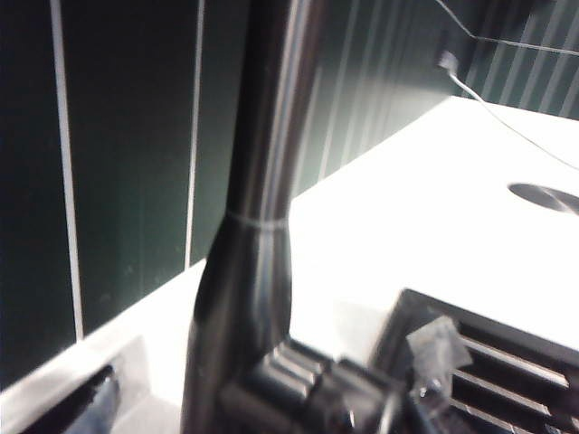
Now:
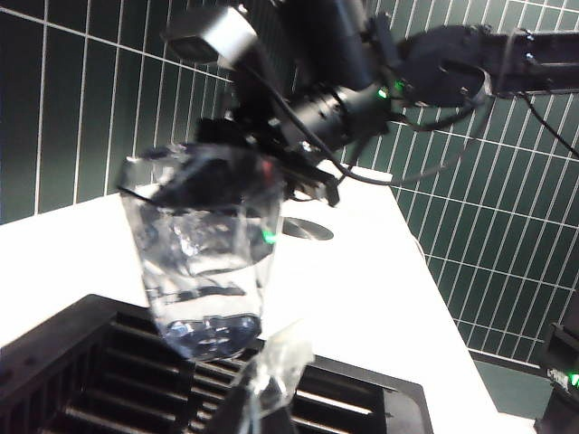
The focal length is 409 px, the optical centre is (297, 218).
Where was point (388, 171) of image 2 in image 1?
out of view
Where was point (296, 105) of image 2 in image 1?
moved
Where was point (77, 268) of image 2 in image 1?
[361, 250]
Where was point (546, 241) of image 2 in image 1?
out of view
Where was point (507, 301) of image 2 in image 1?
out of view
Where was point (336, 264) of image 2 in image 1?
out of view
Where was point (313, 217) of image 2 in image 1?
[556, 184]
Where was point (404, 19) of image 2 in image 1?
out of view
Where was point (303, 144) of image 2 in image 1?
out of view
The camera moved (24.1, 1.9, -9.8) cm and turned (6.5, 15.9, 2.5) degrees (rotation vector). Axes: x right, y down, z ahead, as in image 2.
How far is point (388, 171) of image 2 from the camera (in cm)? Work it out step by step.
Match in image 1: out of view, so can't triangulate
Depth by eye ~ 197.0 cm
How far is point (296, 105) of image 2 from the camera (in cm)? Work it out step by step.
Match in image 1: it moved, so can't triangulate
Depth by eye ~ 30.0 cm
